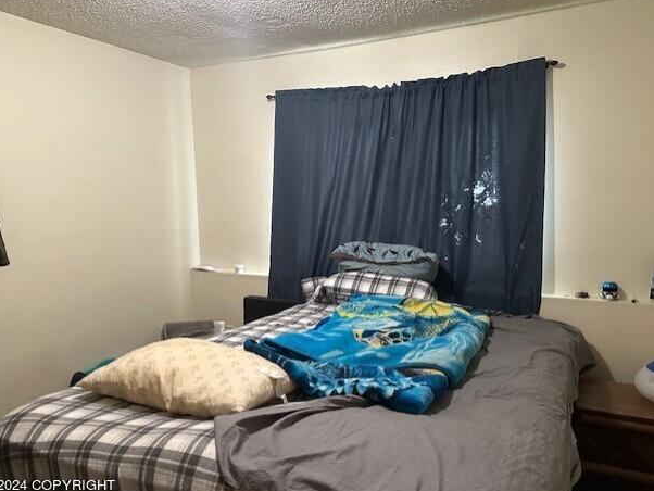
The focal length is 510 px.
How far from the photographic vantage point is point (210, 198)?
3.95 meters

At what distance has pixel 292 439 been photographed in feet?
4.33

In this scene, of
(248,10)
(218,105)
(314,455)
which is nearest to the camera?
(314,455)

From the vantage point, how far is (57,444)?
1.40 m

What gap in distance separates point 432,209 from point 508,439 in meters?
1.84

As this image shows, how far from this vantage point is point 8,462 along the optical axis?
146 centimetres

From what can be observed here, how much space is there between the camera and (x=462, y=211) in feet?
9.73

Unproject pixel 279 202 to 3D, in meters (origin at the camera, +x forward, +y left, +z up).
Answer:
(3.55, 0.33, 0.30)

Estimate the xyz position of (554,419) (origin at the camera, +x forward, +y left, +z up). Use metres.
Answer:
(1.54, -0.68, -0.52)

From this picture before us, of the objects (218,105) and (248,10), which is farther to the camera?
(218,105)

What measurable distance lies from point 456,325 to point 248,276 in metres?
1.90

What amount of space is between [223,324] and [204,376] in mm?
2239

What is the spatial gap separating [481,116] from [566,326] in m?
1.23

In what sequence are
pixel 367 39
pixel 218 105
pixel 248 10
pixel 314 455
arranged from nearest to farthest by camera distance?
pixel 314 455 → pixel 248 10 → pixel 367 39 → pixel 218 105

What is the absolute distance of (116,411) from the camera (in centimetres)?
154

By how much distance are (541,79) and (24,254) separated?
2.97 m

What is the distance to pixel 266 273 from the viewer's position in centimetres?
376

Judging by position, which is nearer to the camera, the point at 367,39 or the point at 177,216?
the point at 367,39

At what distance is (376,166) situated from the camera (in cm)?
321

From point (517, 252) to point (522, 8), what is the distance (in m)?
1.30

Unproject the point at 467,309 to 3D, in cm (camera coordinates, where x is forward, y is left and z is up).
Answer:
(275, -76, -34)

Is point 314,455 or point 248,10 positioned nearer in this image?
point 314,455

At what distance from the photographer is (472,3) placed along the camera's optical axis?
2.64 m
